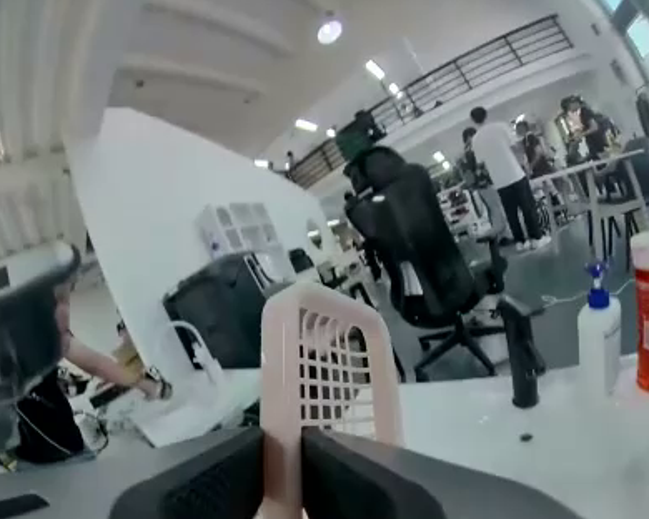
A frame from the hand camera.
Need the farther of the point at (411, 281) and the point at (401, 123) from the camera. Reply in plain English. It would be the point at (401, 123).
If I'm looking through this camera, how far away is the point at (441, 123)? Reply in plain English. About 4.81m from the camera.
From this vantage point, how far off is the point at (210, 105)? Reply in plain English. Close to 5.54m.
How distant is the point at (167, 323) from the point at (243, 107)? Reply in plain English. Approximately 6.70m.
